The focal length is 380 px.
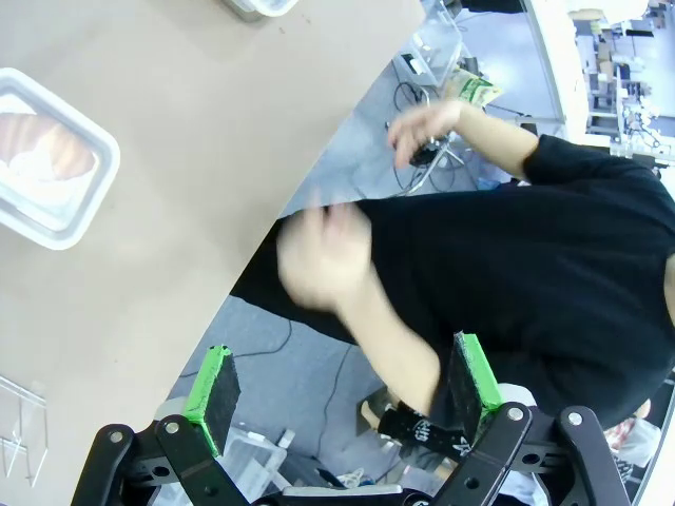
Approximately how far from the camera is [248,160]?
1.697 feet

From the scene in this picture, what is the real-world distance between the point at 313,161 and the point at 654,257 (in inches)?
20.69

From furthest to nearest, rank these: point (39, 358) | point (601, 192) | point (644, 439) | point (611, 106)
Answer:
point (611, 106), point (644, 439), point (601, 192), point (39, 358)

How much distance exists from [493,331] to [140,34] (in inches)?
23.55

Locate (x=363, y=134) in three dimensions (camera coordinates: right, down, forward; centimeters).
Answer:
(13.3, -64.2, 187.2)

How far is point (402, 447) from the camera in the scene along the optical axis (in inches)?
94.11

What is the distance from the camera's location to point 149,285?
0.451 meters

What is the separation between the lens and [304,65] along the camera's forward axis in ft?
1.797

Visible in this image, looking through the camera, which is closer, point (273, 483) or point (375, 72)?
point (375, 72)

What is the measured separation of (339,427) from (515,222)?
2.003 metres

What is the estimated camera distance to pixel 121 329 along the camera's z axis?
433 millimetres

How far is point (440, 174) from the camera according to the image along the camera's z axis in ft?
7.786

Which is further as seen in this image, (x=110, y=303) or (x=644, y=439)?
(x=644, y=439)

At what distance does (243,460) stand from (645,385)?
177.9 centimetres

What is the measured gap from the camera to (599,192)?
0.455 m

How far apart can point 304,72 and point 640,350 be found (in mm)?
619

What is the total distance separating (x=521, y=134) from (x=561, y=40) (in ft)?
4.904

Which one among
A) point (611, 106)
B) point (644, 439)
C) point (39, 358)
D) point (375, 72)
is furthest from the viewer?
point (611, 106)

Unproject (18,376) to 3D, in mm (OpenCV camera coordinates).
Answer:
(-389, 141, 336)

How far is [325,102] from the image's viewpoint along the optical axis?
589mm

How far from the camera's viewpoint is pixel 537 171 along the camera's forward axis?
554 mm

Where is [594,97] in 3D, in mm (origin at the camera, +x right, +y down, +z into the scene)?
(3156, -2013, 3662)

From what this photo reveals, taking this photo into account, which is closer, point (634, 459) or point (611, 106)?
point (634, 459)
